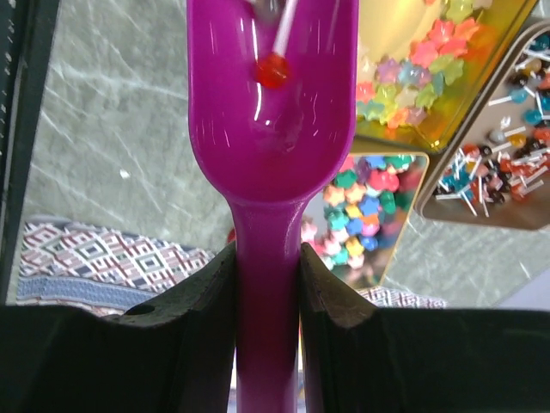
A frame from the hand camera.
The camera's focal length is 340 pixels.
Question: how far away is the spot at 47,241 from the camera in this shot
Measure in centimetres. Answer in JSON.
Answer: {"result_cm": 33.3}

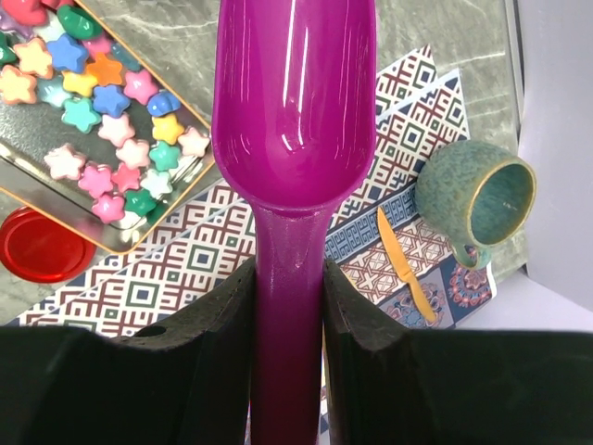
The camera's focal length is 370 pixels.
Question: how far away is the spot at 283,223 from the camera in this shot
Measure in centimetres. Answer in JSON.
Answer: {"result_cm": 10.9}

